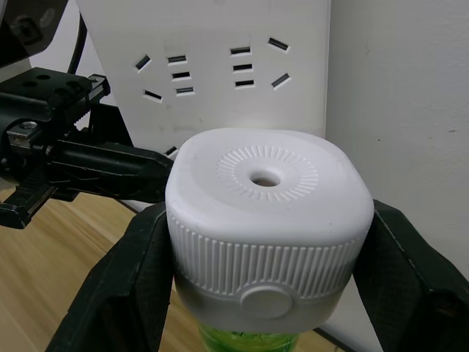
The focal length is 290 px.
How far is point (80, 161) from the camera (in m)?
0.117
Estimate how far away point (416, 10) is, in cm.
14.0
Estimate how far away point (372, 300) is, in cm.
7.8
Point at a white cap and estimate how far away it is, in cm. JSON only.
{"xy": [269, 207], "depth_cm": 7.0}
